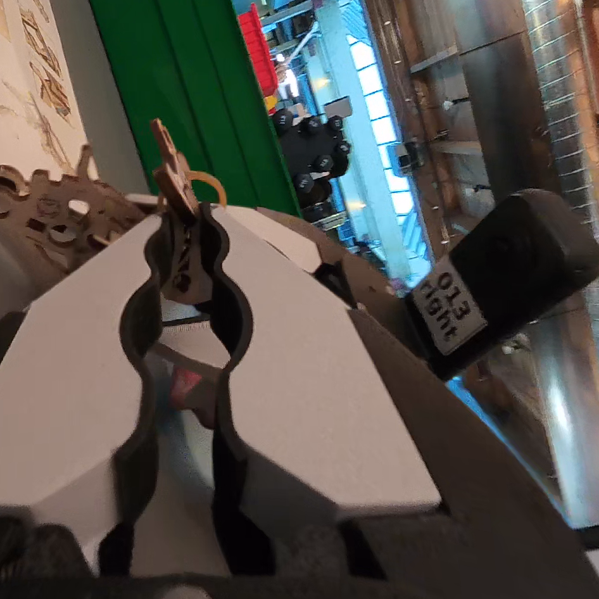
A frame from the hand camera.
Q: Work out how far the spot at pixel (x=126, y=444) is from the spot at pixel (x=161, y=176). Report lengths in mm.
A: around 70 millimeters
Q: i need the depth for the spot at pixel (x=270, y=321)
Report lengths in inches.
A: around 3.7 inches
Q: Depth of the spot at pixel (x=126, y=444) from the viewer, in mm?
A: around 68 millimeters
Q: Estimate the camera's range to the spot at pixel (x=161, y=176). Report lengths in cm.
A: around 11.7 centimeters
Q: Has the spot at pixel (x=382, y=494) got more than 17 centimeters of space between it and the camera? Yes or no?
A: no
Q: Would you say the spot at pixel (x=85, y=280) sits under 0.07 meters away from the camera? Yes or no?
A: no
